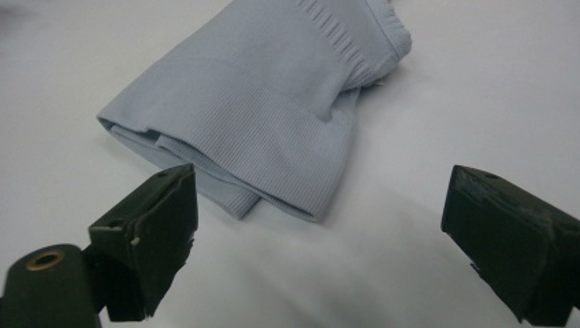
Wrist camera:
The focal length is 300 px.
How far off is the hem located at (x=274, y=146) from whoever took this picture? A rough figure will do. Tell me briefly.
16 cm from the camera.
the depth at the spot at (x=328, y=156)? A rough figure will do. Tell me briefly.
About 17 cm.
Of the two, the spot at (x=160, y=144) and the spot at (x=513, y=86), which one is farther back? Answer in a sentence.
The spot at (x=513, y=86) is the more distant one.
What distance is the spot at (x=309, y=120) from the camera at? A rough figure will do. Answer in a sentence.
That's 18 cm.
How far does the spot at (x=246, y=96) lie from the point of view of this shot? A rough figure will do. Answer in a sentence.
The spot at (x=246, y=96) sits about 17 cm away.
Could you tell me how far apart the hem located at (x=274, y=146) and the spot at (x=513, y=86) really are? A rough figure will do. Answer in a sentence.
My estimate is 17 cm.
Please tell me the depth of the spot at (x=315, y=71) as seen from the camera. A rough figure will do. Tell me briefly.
19 cm, roughly.
